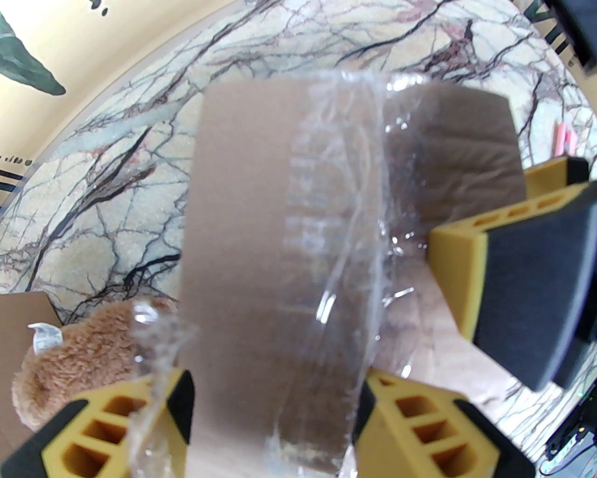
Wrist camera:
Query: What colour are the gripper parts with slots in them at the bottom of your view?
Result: The slotted gripper parts are yellow.
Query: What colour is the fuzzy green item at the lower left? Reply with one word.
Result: Brown
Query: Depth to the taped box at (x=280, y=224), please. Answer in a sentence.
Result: Its depth is about 0.100 m.
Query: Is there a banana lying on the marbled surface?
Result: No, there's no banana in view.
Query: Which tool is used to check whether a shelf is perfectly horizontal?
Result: A spirit level
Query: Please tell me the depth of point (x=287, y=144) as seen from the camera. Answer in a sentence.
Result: Its depth is about 0.101 m.
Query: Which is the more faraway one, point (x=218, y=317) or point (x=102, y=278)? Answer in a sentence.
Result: Point (x=102, y=278) is further.
